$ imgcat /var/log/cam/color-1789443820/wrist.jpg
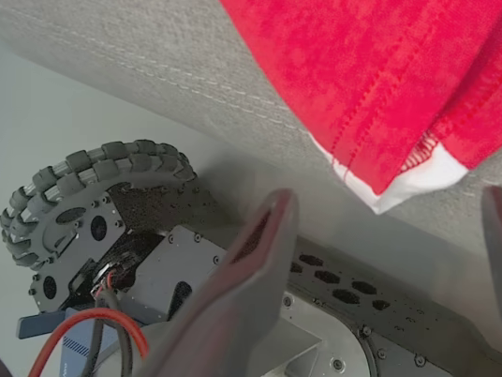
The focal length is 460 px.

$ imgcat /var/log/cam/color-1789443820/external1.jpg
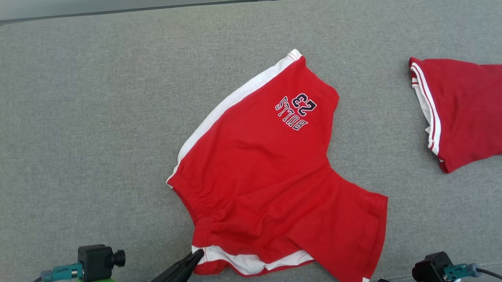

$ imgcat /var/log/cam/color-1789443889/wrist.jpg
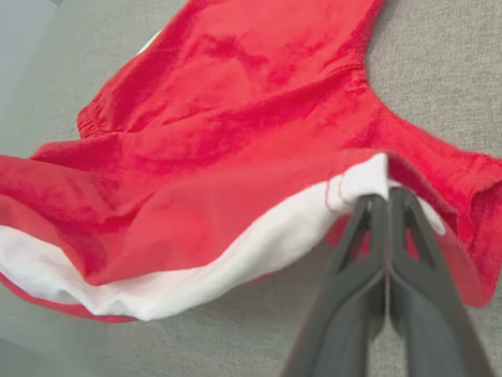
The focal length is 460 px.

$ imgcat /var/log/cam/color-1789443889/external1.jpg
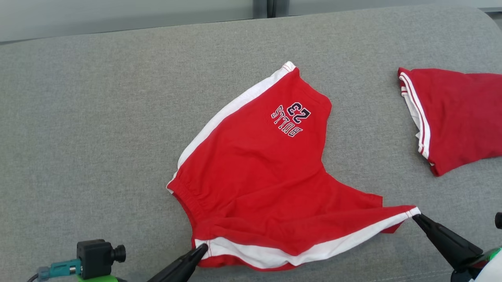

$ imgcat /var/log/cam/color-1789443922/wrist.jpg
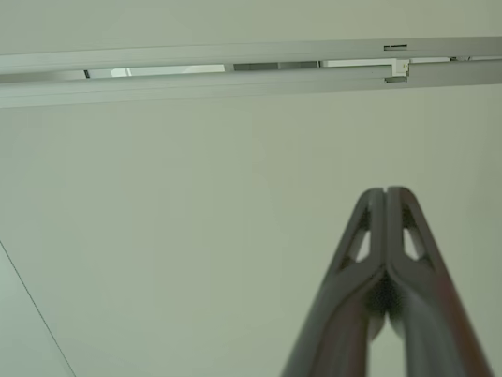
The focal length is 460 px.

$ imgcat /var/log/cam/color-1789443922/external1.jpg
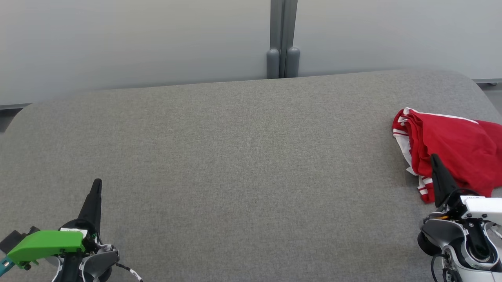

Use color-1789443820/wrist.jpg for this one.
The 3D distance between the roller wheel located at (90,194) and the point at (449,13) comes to 24.2 inches.
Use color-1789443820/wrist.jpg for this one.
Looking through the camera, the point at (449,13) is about 3.9 inches away.
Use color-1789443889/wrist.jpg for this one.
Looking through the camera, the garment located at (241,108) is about 10.5 inches away.
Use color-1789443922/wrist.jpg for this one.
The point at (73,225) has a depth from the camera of 20.3 inches.
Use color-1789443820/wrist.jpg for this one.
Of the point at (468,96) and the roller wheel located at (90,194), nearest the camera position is the point at (468,96).
